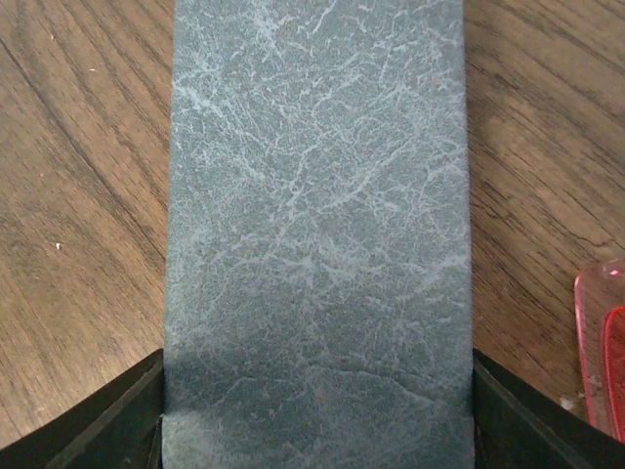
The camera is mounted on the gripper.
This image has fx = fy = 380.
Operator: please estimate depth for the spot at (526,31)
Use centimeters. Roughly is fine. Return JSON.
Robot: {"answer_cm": 11}
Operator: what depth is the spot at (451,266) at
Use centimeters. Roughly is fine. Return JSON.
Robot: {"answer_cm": 8}
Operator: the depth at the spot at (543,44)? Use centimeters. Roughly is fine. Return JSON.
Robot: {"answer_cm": 11}
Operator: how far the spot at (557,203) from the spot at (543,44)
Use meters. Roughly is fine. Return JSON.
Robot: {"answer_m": 0.05}
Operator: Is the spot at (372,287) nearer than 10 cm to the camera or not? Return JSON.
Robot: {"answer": true}
